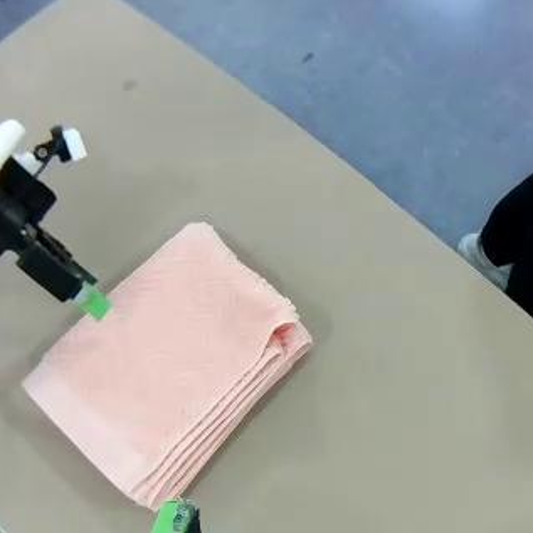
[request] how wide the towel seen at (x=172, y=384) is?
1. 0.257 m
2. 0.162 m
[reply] 1
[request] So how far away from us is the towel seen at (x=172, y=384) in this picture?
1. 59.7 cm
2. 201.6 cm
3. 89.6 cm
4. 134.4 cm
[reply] 1
